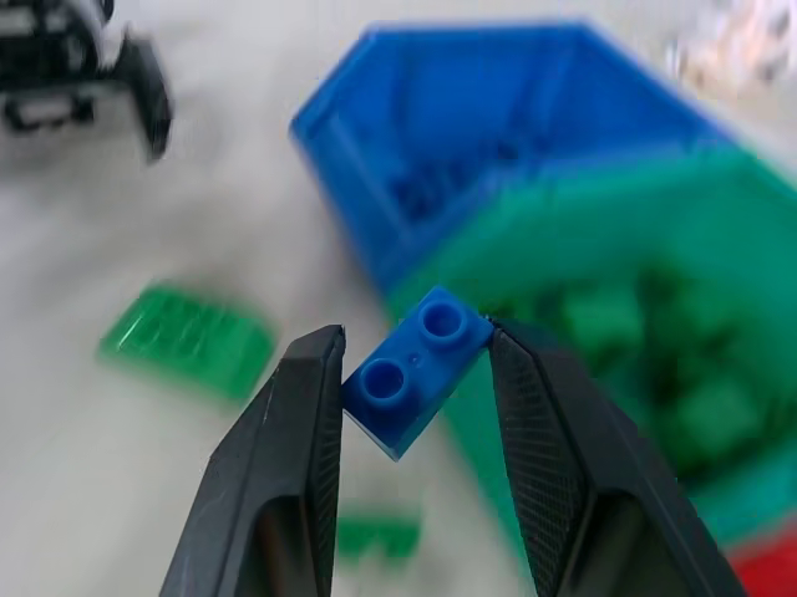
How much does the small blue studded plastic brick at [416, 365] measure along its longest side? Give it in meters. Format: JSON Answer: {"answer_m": 0.031}
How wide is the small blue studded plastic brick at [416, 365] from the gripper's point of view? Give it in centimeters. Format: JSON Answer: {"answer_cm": 1.6}
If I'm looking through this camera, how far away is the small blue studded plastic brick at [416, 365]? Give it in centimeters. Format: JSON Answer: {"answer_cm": 9.5}
